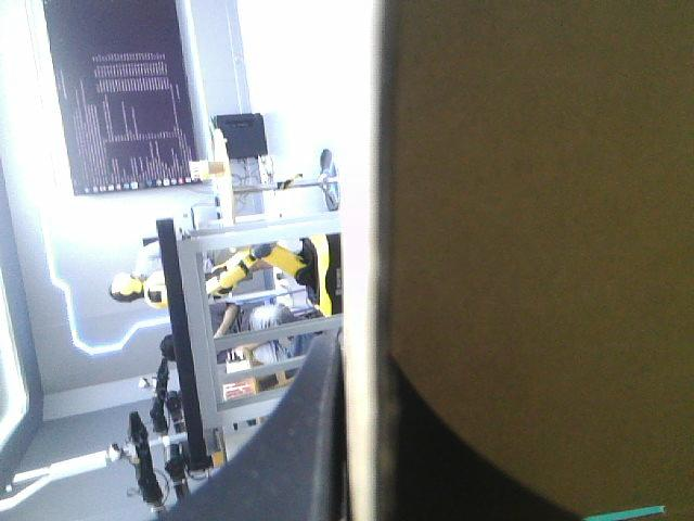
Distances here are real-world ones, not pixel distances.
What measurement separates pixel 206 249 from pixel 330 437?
6.638ft

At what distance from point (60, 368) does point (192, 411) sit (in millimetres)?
4415

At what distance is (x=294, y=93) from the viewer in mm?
5751

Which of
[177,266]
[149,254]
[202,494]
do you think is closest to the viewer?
[202,494]

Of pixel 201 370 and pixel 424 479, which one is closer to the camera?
pixel 424 479

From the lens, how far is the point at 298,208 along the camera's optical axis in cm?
555.3

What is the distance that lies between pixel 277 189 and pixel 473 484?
5371 millimetres

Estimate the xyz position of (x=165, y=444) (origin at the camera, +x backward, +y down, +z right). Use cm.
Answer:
(-230.8, 90.0, -75.9)

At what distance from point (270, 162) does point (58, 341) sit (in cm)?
287.8

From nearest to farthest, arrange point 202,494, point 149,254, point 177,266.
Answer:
1. point 202,494
2. point 177,266
3. point 149,254

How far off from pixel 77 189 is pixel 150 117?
1.05 meters

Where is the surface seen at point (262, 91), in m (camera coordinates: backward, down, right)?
(-5.919, -1.565, -0.885)

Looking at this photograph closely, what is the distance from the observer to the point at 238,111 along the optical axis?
603.6 cm

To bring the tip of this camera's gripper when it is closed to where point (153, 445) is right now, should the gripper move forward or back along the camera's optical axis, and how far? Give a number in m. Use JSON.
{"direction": "forward", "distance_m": 2.265}

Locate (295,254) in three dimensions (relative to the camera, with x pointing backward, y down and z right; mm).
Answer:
(-5069, 197, -453)

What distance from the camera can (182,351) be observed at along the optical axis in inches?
77.26

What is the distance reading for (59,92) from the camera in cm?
554.6

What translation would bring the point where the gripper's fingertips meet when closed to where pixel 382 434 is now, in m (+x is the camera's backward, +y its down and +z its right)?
(0.042, -0.002, 0.004)

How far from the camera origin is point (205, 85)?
592.3 centimetres

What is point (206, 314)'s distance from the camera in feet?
6.56

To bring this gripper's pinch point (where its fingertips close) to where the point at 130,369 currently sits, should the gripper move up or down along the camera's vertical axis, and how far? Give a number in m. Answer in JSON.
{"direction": "down", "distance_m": 1.431}

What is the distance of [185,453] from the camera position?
2161 mm

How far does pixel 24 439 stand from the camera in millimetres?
5270

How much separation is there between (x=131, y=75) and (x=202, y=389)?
463.4cm

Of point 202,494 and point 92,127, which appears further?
point 92,127

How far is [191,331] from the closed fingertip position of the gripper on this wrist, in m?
1.96

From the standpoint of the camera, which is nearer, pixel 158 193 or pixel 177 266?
pixel 177 266
